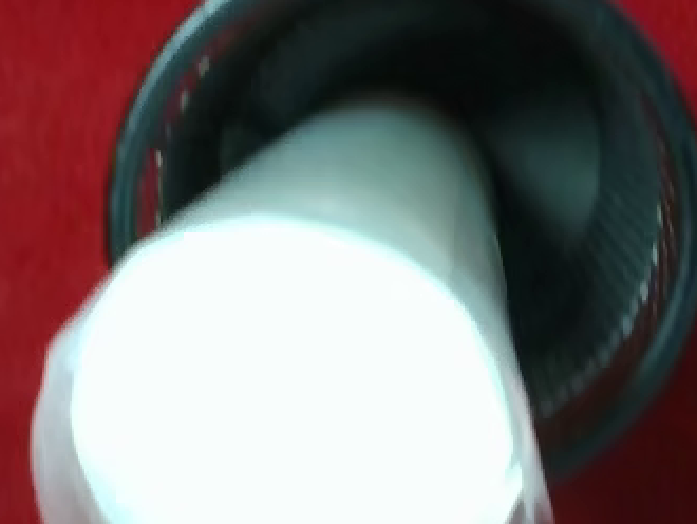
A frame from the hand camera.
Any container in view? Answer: Yes.
